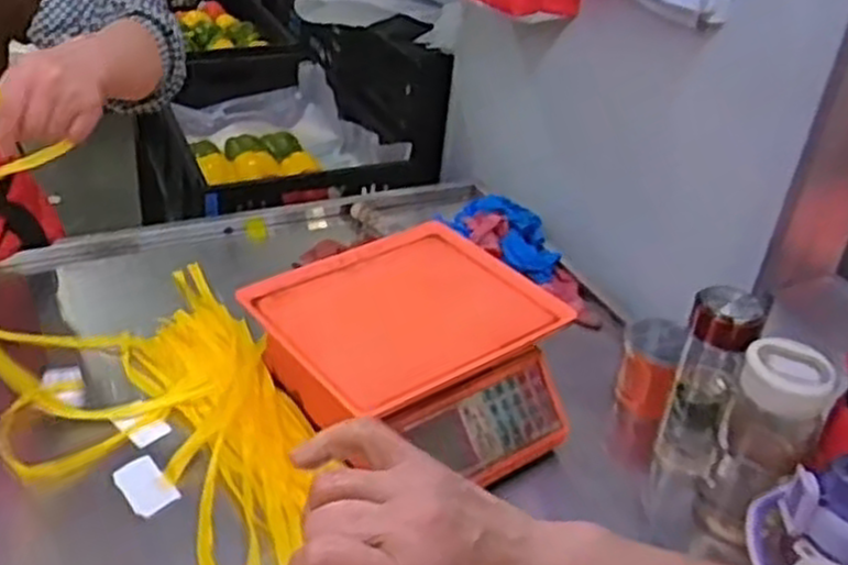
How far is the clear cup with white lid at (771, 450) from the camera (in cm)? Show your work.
Endpoints: (802, 342), (738, 545)
Actual span ≈ 19.8 cm
Span in the image = sqrt((802 - 738)^2 + (545 - 342)^2) = 213 px
Focal length ≈ 840 px
Depth = focal length * actual span / span in the image = 840 * 19.8 / 213 = 78.1 cm
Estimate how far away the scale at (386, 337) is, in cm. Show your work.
Endpoints: (236, 297), (564, 412)
Actual span ≈ 38.5 cm
Span in the image = sqrt((564 - 236)^2 + (412 - 297)^2) = 348 px
Depth = focal length * actual span / span in the image = 840 * 38.5 / 348 = 92.9 cm
